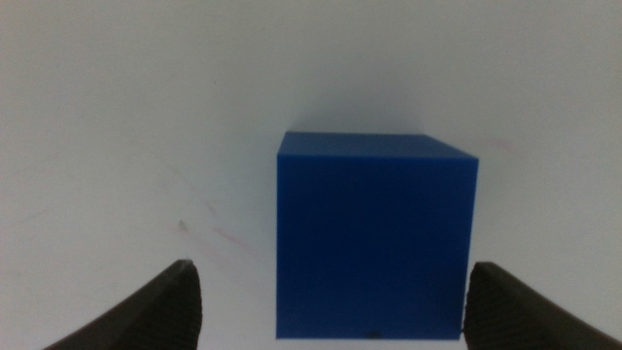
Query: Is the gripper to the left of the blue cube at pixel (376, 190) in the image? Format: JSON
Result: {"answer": true}
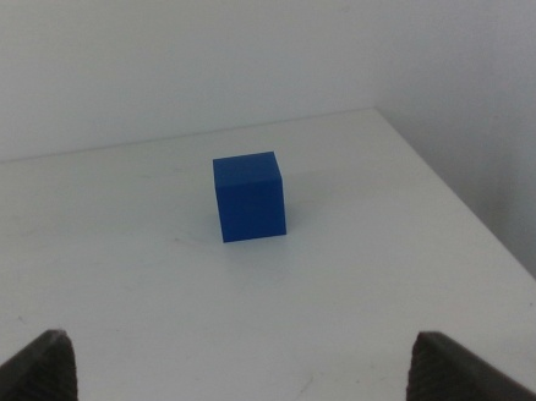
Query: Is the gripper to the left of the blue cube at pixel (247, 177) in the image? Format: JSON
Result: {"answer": true}
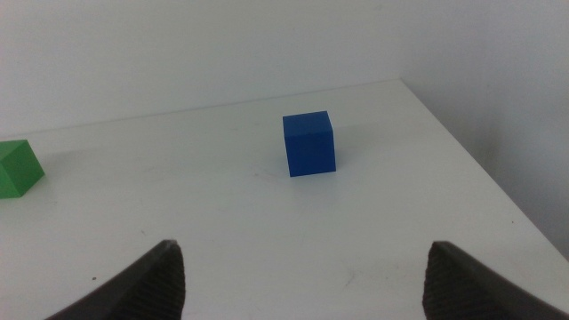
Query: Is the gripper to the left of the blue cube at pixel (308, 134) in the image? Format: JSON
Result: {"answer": true}
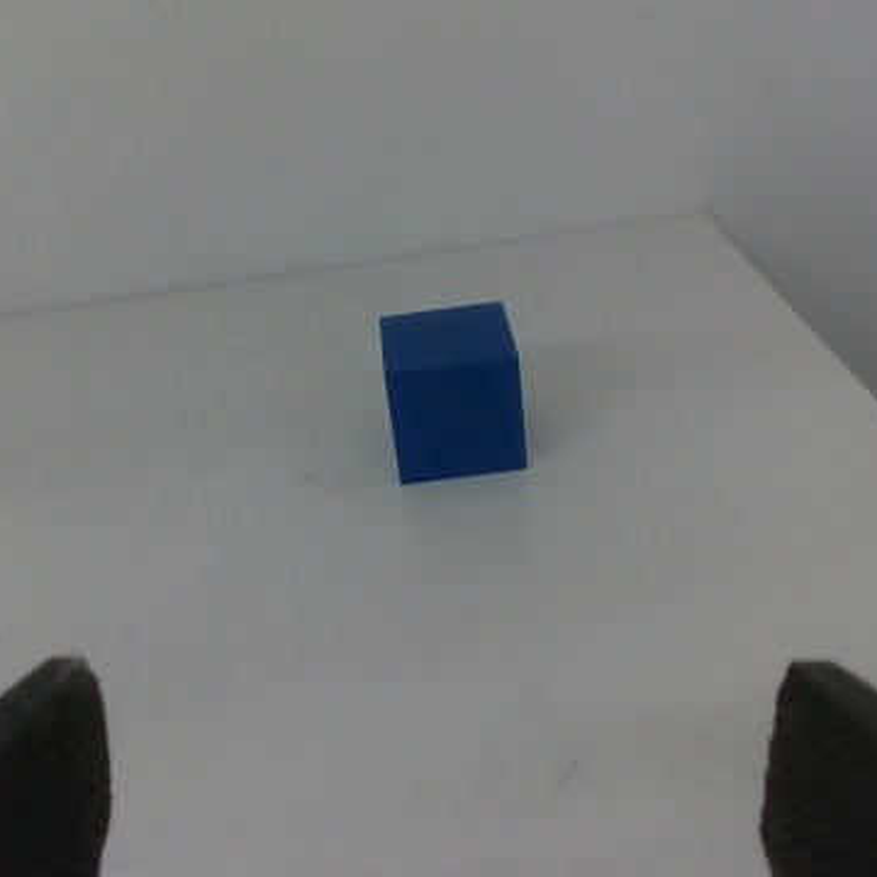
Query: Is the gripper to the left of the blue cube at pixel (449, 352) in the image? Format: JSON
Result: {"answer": true}
